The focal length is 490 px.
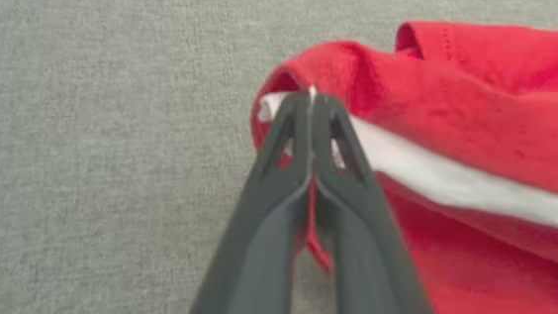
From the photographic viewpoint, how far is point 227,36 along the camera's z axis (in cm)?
22.0

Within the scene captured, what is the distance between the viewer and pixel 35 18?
0.213 meters

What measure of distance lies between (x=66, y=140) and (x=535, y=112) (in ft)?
0.508

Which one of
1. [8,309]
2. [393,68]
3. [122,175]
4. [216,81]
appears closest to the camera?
[393,68]

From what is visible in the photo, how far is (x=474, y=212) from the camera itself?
12.6 centimetres

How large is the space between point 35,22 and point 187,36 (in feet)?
0.222

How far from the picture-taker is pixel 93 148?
179 mm

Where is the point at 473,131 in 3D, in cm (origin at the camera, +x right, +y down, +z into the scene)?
(4.8, -0.6, 11.8)

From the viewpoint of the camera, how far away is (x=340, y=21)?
236 mm

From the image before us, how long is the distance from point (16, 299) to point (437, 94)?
0.438 feet

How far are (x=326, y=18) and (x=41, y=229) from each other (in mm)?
155

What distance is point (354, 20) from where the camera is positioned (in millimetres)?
237

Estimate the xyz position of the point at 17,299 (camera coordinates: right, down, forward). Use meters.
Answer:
(-0.077, 0.041, 0.150)

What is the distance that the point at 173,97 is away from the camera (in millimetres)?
196

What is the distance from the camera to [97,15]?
0.717 ft

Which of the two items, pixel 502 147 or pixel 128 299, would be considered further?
pixel 128 299

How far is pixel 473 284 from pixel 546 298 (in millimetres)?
26

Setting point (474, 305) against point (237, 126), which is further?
point (237, 126)

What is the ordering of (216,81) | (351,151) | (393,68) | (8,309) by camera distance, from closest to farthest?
(351,151) → (393,68) → (8,309) → (216,81)

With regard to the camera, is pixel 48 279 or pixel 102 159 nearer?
pixel 48 279

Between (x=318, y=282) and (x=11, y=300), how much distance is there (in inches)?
3.63

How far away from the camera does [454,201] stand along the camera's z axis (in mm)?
122

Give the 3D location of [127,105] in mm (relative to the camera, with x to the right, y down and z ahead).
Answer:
(-60, -20, 191)
